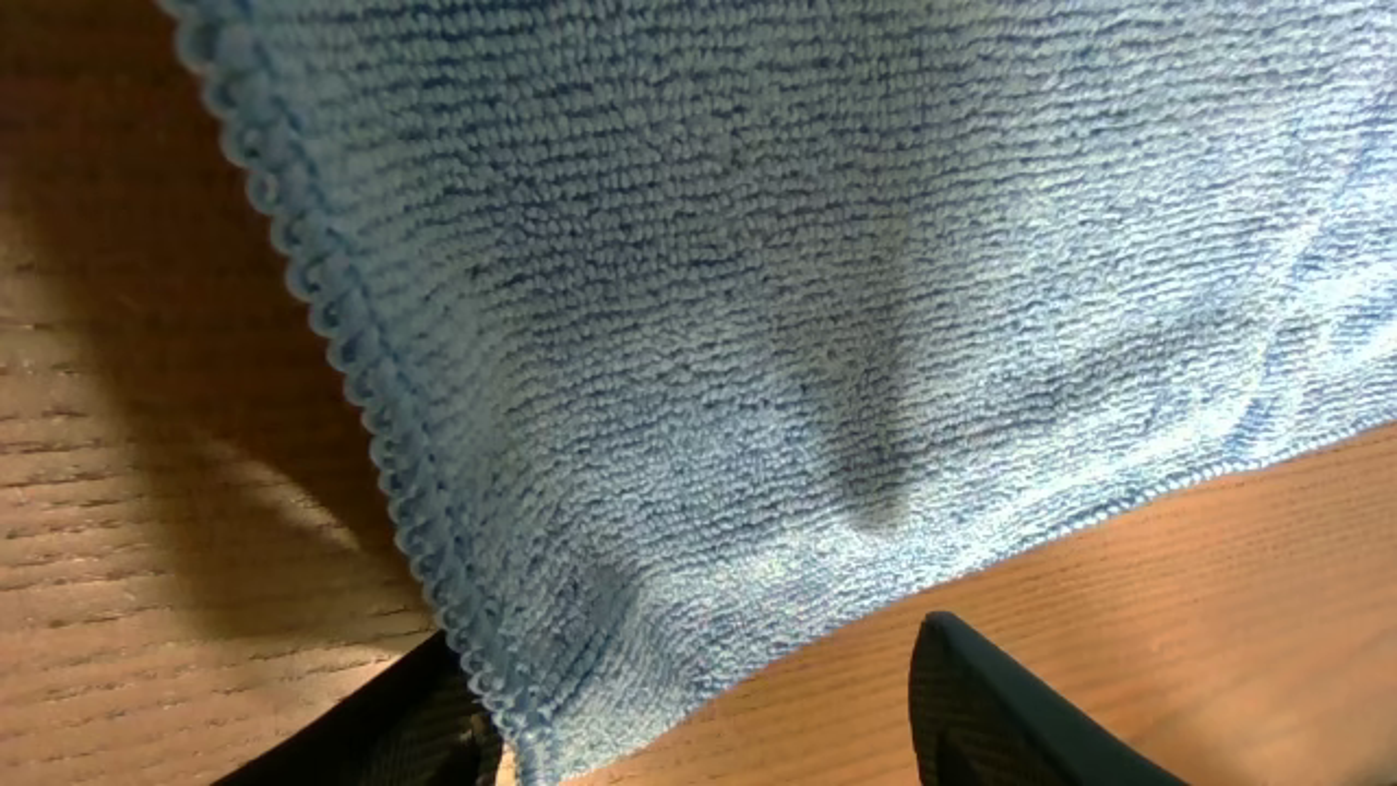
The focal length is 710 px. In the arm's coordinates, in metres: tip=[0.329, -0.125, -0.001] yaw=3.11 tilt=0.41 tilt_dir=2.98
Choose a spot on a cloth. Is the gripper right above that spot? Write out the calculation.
Cloth: at (813, 291)
Spot straight below the gripper: (678, 609)
Gap right in the picture ≈ 0.018 m
Gap up in the picture ≈ 0.046 m
Picture right, in the arm's axes = (cos(yaw), sin(yaw)) = (cos(3.11), sin(3.11)) = (-1.000, 0.032)
Picture up, in the arm's axes = (-sin(yaw), cos(yaw)) = (-0.032, -1.000)
Move = gap right × picture right + gap up × picture up = 0.018 × (-1.000, 0.032) + 0.046 × (-0.032, -1.000) = (-0.019, -0.045) m
Target = tip + move = (0.329, -0.125) + (-0.019, -0.045) = (0.310, -0.170) m
Distance to move = √((-0.019)² + (-0.045)²) = 0.049 m
Lined up (within 0.02 m)? 0.049 ≥ 0.02, so no
